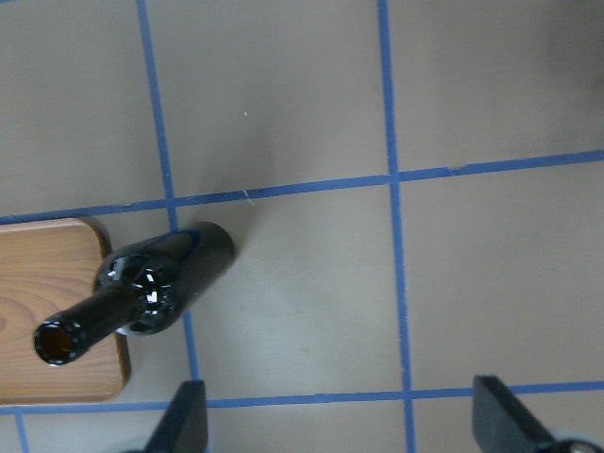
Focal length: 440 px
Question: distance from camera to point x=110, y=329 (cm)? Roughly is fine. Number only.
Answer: 28

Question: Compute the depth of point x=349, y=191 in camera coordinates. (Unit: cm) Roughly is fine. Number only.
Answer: 47

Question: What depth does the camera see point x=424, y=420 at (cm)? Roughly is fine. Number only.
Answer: 50

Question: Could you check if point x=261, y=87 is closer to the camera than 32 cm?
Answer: nope

